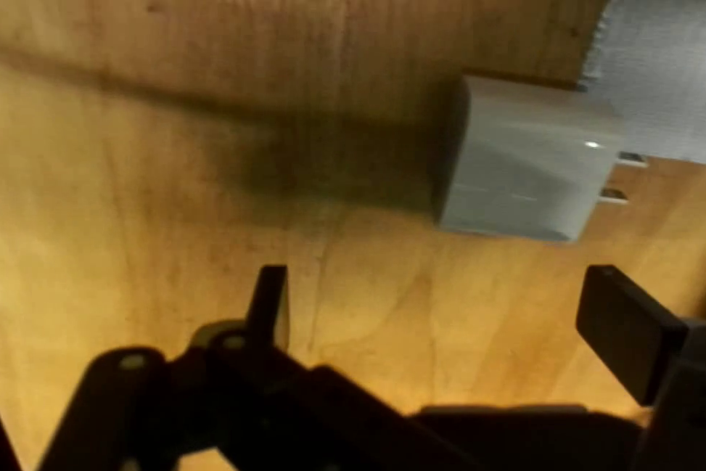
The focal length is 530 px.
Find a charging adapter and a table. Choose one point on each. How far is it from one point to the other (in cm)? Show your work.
Charging adapter: pixel (526, 164), depth ≈ 14.9 cm
Table: pixel (62, 239), depth ≈ 20.3 cm
Difference in the image plane ≈ 16.0 cm
Depth difference = 20.3 - 14.9 = 5.4 cm
Straight-line distance = √(difference in the image plane² + depth difference²) = √(16.0² + 5.4²) = 16.9 cm
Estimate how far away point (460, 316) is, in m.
0.22
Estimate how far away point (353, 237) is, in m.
0.20
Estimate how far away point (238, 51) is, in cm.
16.0
